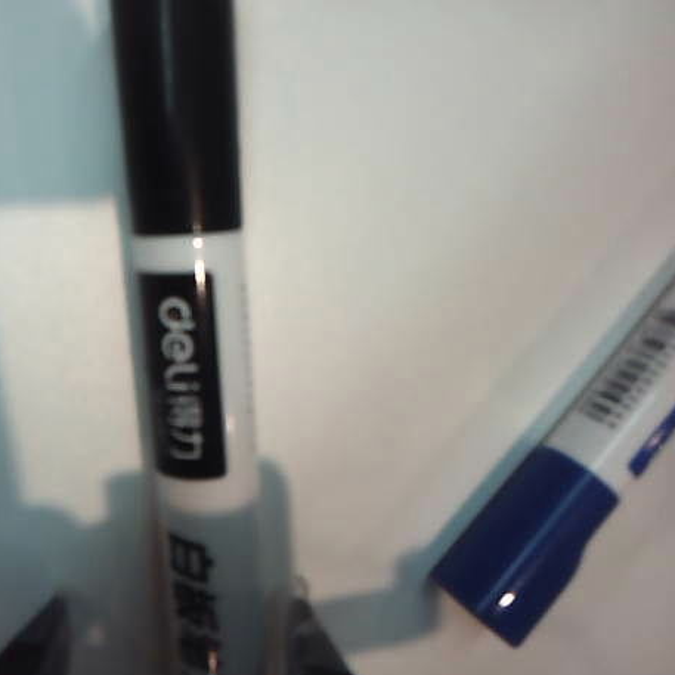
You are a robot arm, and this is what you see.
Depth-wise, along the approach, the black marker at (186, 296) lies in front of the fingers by 0.014 m.
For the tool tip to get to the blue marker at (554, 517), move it 0.061 m right, 0.001 m up and 0.021 m forward.
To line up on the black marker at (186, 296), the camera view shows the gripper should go up.
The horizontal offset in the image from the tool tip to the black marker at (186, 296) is 0.002 m right.
